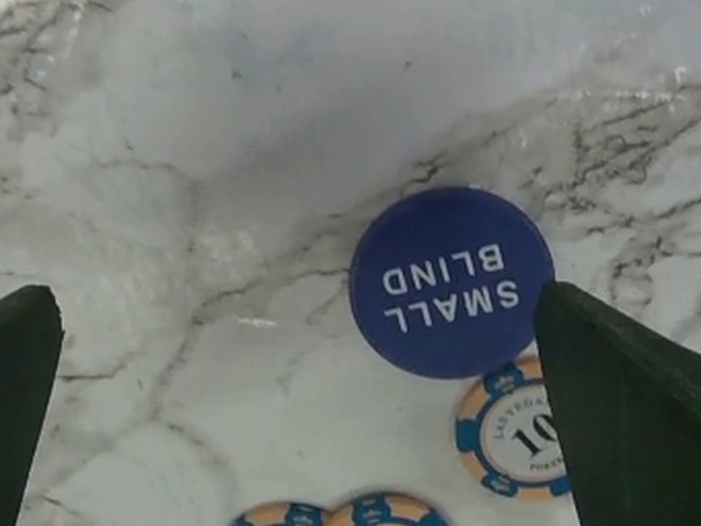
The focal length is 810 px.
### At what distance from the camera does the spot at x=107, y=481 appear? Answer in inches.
Roughly 8.4 in from the viewpoint.

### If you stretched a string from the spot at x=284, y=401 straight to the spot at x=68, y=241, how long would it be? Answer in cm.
I'd say 6.5 cm.

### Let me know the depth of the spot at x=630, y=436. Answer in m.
It's 0.109 m away.

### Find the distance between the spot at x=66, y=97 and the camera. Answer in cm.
It's roughly 17.4 cm from the lens.

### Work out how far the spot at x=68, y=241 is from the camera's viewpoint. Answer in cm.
18.8 cm or so.

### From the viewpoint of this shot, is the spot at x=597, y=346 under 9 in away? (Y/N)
Y.

